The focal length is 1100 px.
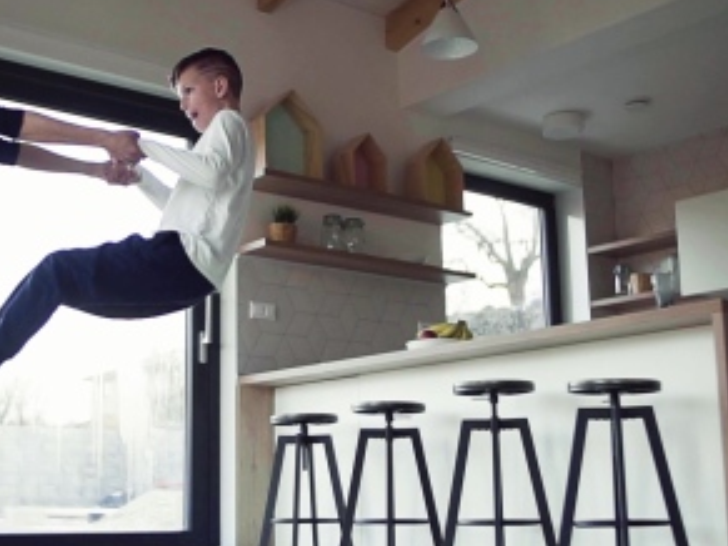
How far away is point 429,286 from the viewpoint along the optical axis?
6.50m

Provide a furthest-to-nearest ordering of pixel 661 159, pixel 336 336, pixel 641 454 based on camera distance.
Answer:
pixel 661 159 > pixel 336 336 > pixel 641 454

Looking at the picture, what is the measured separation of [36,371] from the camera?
16.1ft

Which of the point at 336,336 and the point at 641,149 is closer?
the point at 336,336

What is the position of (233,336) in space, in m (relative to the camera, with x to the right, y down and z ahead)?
(-0.65, 0.32, 5.47)

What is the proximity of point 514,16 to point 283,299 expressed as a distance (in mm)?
1948

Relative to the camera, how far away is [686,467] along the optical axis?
12.4 ft

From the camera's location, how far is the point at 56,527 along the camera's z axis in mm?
4790

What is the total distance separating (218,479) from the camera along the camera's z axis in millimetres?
5411

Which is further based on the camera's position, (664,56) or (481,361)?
(664,56)

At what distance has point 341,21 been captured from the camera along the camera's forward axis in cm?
633

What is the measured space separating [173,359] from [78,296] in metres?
2.87

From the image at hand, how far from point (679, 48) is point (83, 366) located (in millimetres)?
3558

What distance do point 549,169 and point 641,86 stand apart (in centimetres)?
99

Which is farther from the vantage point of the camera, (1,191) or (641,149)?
(641,149)

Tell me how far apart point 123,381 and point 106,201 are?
90 centimetres

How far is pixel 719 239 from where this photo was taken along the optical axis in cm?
697

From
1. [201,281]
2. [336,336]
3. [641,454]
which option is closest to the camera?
[201,281]

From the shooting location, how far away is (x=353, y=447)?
5.03 m

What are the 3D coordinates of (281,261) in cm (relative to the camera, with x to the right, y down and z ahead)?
(-43, -6, 574)

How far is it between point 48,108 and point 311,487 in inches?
85.7

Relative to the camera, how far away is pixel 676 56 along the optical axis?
20.4ft

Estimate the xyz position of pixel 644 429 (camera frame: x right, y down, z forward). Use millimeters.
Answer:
(967, 545, 3898)
